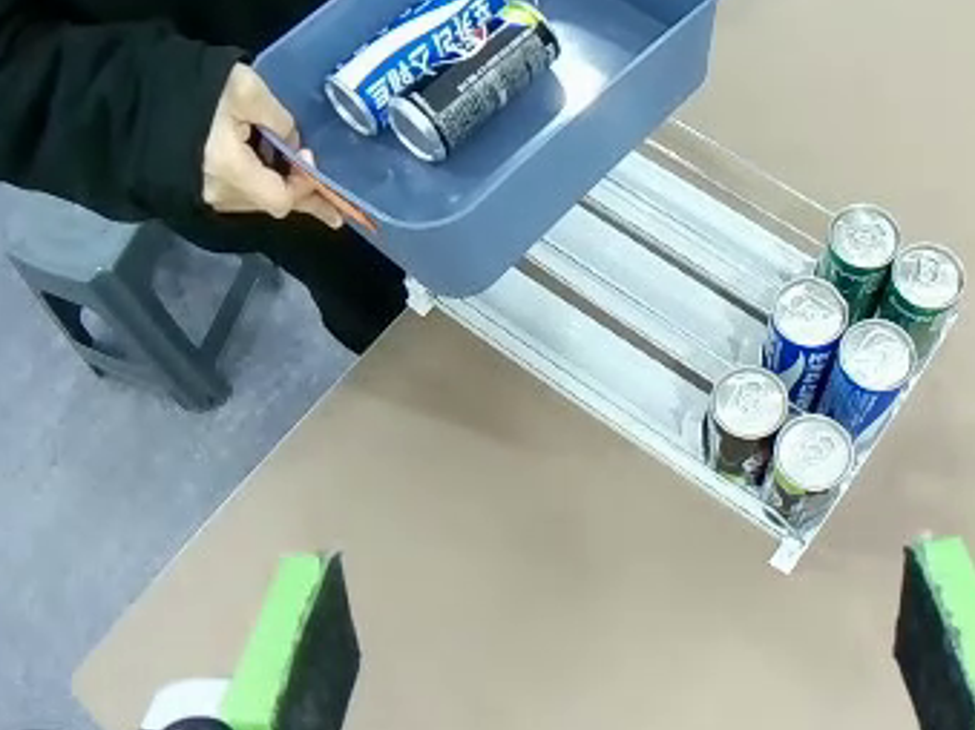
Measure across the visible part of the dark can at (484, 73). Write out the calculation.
True span ≈ 12.0 cm
Opposite edges: (402, 144), (544, 22)
Span in the image = √((544 - 402)² + (144 - 22)²) = 187 px
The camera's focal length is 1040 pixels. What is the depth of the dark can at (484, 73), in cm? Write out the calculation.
Depth = focal length · true span / span in the image = 1040 · 12.0 / 187 = 66.7 cm
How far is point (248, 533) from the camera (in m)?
0.761
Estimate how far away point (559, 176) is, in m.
0.618
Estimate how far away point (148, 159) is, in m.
0.571
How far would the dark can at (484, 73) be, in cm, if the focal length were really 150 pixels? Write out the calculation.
Depth = focal length · true span / span in the image = 150 · 12.0 / 187 = 9.6 cm
